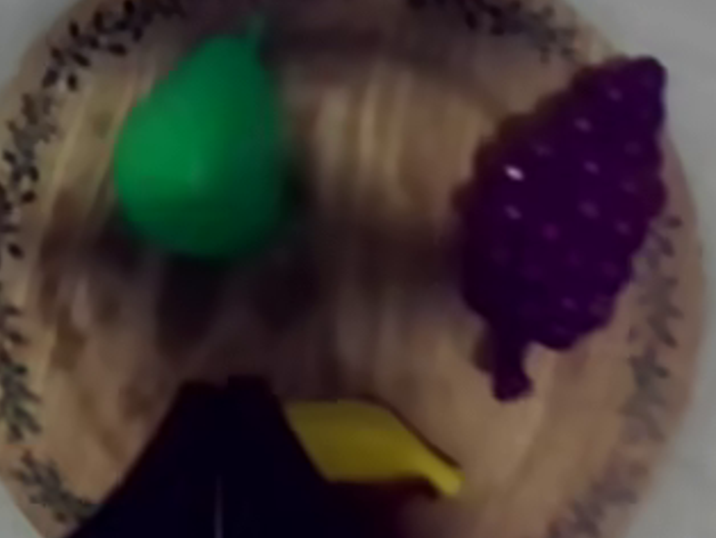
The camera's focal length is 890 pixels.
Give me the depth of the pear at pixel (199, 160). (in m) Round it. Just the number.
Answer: 0.31
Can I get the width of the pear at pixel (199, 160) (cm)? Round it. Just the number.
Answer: 6
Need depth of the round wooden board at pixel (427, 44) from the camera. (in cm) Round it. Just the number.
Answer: 34
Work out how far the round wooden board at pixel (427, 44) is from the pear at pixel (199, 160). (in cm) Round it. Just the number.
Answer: 10
